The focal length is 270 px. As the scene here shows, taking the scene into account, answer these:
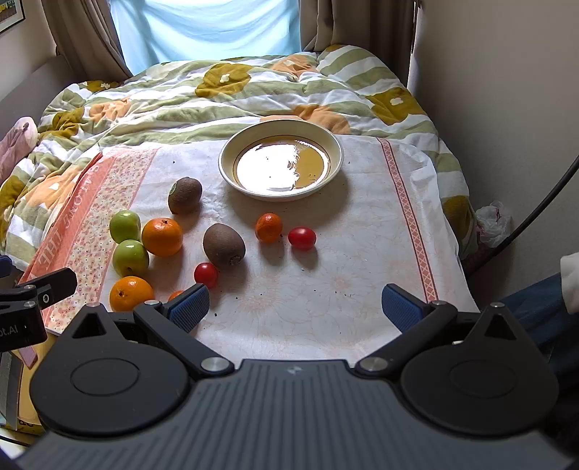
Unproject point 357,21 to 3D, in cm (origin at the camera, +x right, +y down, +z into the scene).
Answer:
(31.1, -96.3, 100.3)

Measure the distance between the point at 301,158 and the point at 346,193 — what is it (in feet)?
0.334

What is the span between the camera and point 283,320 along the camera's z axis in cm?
29.1

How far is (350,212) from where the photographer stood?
0.380 meters

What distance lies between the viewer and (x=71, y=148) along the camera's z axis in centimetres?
83.7

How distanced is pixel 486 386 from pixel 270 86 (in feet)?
3.296

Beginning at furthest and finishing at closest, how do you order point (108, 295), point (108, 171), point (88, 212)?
point (108, 171)
point (88, 212)
point (108, 295)

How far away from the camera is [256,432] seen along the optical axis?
0.120ft

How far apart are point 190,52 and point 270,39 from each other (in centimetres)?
48.9

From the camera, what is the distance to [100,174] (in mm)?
465

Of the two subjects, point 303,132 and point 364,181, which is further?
point 303,132

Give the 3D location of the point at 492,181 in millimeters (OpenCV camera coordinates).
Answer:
(680, -140, 729)

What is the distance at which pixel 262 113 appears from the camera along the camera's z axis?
0.871 meters

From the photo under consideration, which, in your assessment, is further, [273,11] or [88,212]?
[273,11]

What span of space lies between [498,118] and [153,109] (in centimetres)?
128.7

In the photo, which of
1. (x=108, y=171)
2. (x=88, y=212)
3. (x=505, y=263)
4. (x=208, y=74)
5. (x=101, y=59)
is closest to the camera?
(x=88, y=212)

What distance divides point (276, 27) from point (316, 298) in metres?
1.542

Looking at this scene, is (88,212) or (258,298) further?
(88,212)

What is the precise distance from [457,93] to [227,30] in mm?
1266

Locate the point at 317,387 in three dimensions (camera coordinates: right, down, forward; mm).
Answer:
(5, 35, 50)

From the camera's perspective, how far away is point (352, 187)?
1.345 feet

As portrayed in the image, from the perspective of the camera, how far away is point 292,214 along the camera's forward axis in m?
0.382

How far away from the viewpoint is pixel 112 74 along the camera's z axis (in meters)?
1.216
